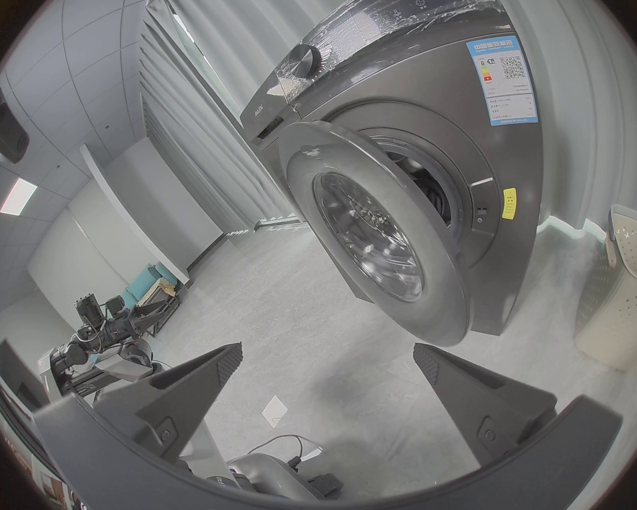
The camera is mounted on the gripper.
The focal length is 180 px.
Could you check which is nearer to the camera, the point at [259, 345] or the point at [240, 240]?
The point at [259, 345] is in front.
Depth to the point at [469, 107], please. I need it in meters.
Depth: 0.149 metres.
For the point at [312, 395] and the point at [238, 234], whose distance to the camera is larger?
Looks like the point at [238, 234].
Can you measure the point at [263, 320] to the point at [312, 395] in meters?
Approximately 0.594 metres.
Next, the distance between the point at [469, 107] and the point at [259, 345]. I need it in meters.
It comes to 1.170 metres.
distance from camera to the point at [220, 226] in meters?
Maybe 3.638 metres.
